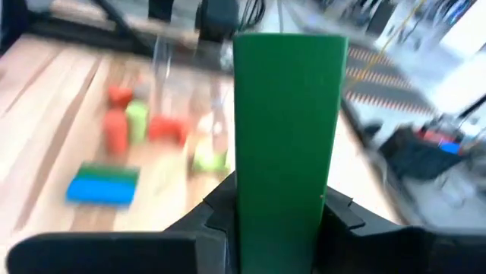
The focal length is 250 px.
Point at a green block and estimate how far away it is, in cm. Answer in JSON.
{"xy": [289, 65], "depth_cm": 5.8}
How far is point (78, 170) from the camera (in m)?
0.321
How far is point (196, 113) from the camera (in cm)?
48.3
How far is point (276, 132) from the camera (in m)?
0.064
